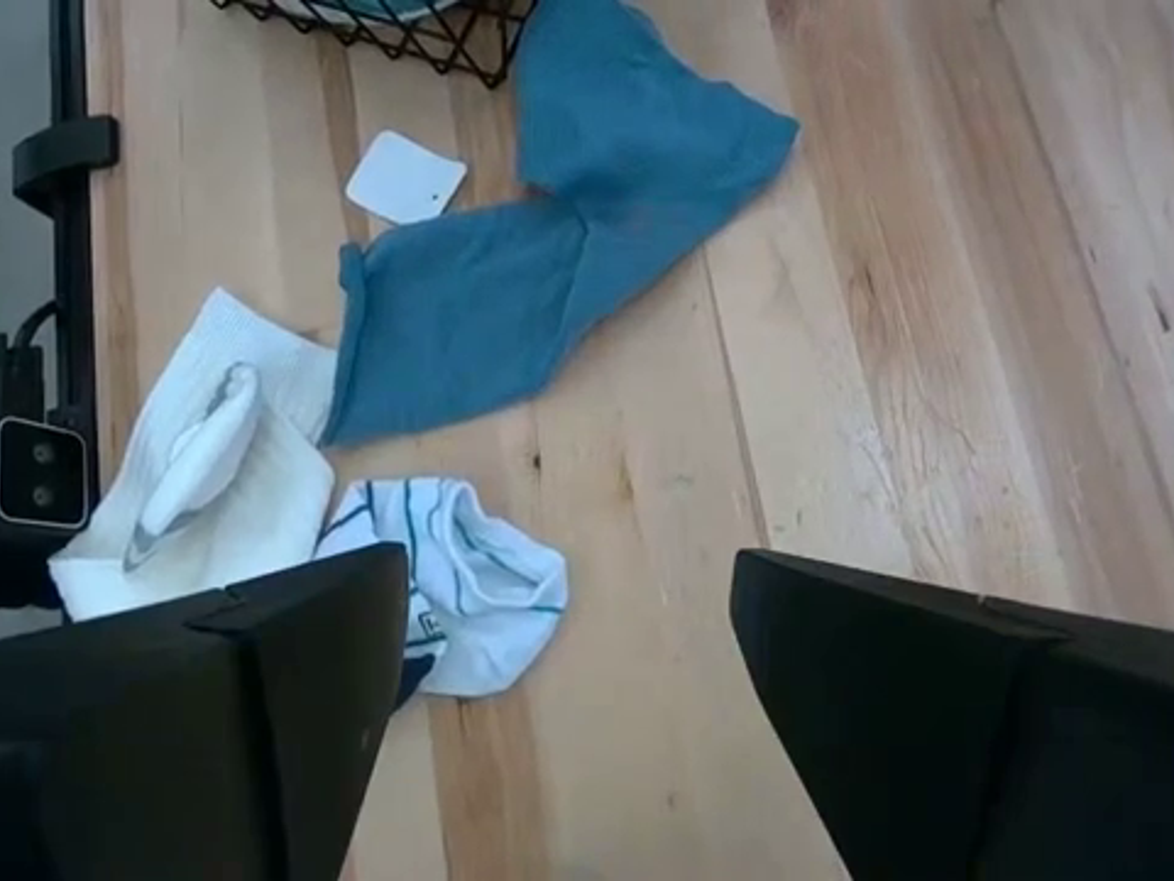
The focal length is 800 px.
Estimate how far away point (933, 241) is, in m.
0.28
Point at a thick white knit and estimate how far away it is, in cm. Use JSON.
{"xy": [191, 478], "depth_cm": 28.5}
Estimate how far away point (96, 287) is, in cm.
37.6
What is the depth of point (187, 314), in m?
0.36
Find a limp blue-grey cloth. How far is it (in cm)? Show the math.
Location: (546, 233)
Opposite edges: (380, 436), (680, 62)
Span in the image = √((680 - 380)² + (436 - 62)²) = 479 px
Actual span ≈ 18.9 cm
Distance from the camera = focal length · actual span / span in the image = 800 · 18.9 / 479 = 31.6 cm
